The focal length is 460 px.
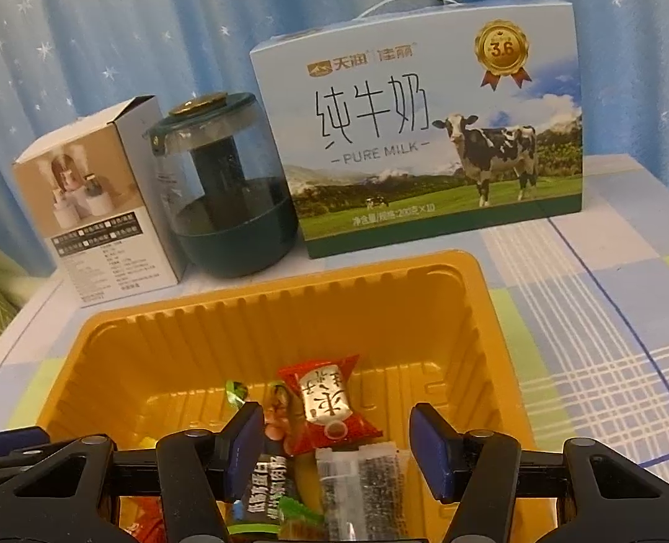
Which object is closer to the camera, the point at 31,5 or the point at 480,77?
the point at 480,77

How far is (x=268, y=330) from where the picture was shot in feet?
0.954

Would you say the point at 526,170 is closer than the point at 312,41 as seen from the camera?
No

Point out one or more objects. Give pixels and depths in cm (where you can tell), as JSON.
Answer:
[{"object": "humidifier box", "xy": [103, 208], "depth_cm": 41.6}, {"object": "dark snack bar", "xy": [267, 490], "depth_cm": 21.6}, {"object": "blue milk carton box", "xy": [419, 134], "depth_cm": 37.8}, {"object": "red-and-silver candy", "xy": [329, 406], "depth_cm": 24.6}, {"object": "orange plastic tray", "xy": [190, 344], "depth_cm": 30.1}, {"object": "clear seaweed-like pack", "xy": [363, 484]}]

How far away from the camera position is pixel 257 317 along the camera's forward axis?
287 millimetres

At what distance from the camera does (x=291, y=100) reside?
14.37 inches

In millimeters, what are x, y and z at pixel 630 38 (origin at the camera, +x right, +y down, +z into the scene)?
(373, -304, 447)

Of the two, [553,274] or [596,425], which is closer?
[596,425]

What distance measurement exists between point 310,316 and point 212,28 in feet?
1.808

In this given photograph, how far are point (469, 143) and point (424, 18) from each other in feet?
0.377

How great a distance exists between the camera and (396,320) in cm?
28.1

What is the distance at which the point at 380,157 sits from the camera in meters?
0.390

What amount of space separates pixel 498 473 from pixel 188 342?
25.9cm

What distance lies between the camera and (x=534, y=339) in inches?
11.62

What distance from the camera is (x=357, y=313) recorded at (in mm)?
281

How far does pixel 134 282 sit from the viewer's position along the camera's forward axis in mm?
461

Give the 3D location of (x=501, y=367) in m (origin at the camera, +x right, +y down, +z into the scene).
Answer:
(0.076, 0.043, 0.199)

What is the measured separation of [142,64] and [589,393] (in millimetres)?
788
